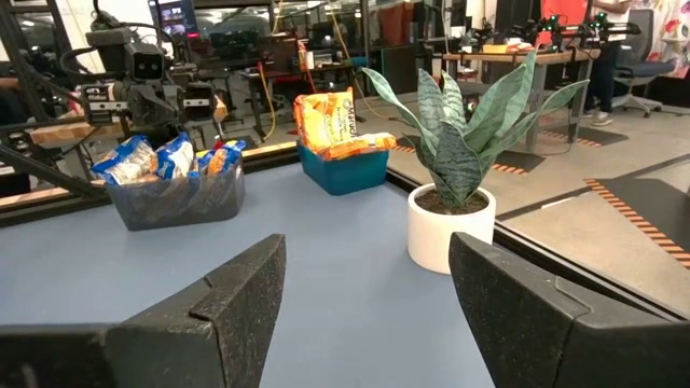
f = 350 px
please estimate depth for the blue bin located at (345, 170)
Answer in a sentence.
=> The blue bin located at (345, 170) lies at roughly 2.0 feet from the camera.
So which is further, pixel (676, 263) or pixel (267, 373)? Answer in a sentence.
=> Between pixel (267, 373) and pixel (676, 263), the one that lies farther from the camera is pixel (676, 263).
Camera-wise, pixel (85, 167) or the dark bin located at (178, 203), which is closer? Answer in a sentence.
=> Comparing pixel (85, 167) and the dark bin located at (178, 203), the smaller distance from the camera belongs to the dark bin located at (178, 203).
How far is pixel (648, 196) from me, looking through this camera? Tell me briefly.
=> Pixel (648, 196) is at a depth of 7.2 feet.
Tell me which of pixel (362, 25) and pixel (622, 45) is more distant from the lens. Answer in a sentence.
=> Checking pixel (362, 25) against pixel (622, 45), the farther from the camera turns out to be pixel (362, 25).
Pixel (307, 86) — depth? Answer in a sentence.
=> The estimated depth of pixel (307, 86) from the camera is 14.0 feet.
Length of the straight line joining pixel (622, 45) and the blue bin located at (345, 170)? Answer in a sentence.
=> The blue bin located at (345, 170) lies at a distance from pixel (622, 45) of about 14.7 feet.
Now find how far the dark bin located at (178, 203) is from pixel (85, 167). Answer in a sentence.
=> From pixel (85, 167) to the dark bin located at (178, 203) it is 4.4 feet.
